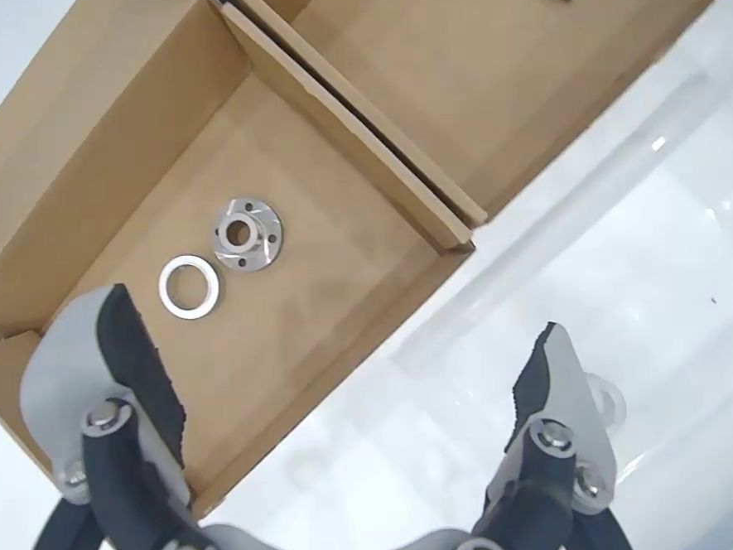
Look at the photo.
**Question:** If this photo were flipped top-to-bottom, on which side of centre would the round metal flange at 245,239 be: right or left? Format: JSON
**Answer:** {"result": "left"}

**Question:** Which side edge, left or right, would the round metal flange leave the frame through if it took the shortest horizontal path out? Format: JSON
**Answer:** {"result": "left"}

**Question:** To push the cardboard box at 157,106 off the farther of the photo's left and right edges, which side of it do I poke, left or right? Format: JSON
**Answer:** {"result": "left"}

